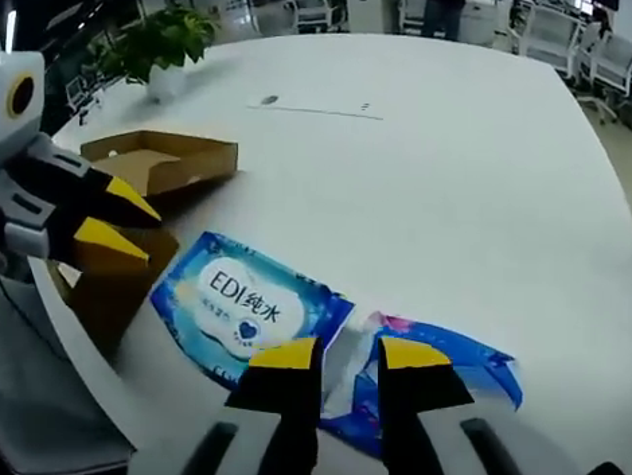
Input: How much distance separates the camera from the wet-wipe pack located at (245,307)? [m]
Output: The depth of the wet-wipe pack located at (245,307) is 0.23 metres.
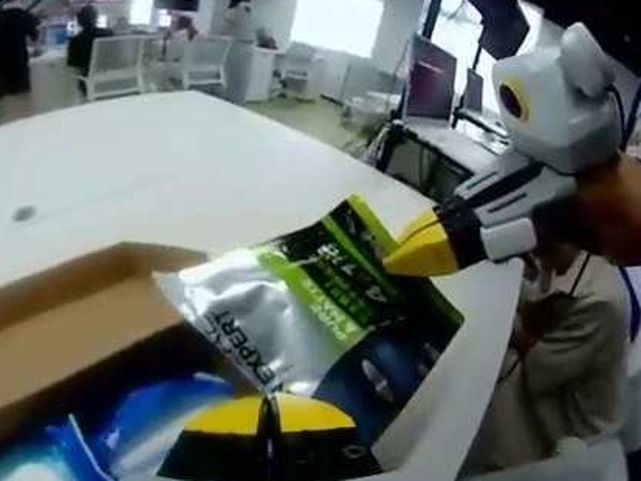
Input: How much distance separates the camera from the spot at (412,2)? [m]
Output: The depth of the spot at (412,2) is 3.65 metres.
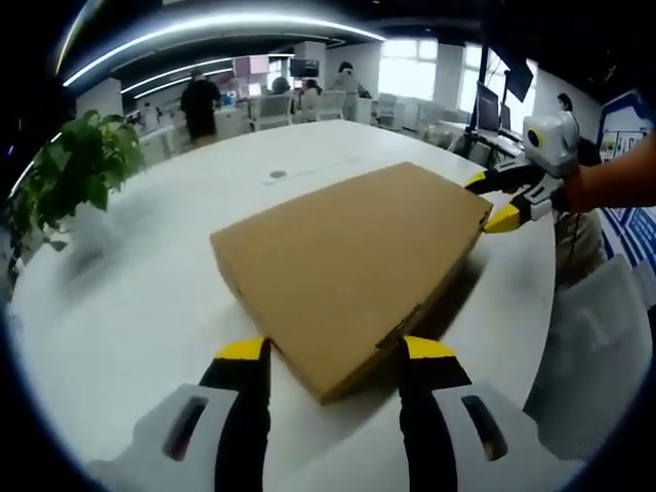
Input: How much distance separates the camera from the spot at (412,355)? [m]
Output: The depth of the spot at (412,355) is 0.09 metres.
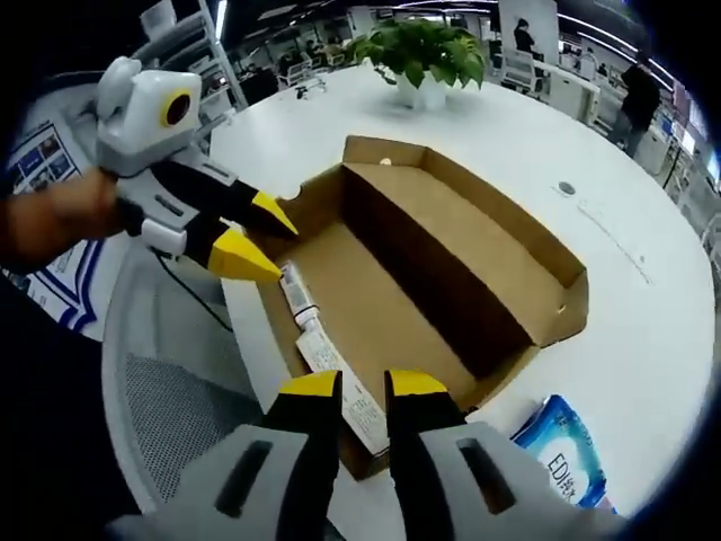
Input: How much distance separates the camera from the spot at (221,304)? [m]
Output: The depth of the spot at (221,304) is 0.33 metres.
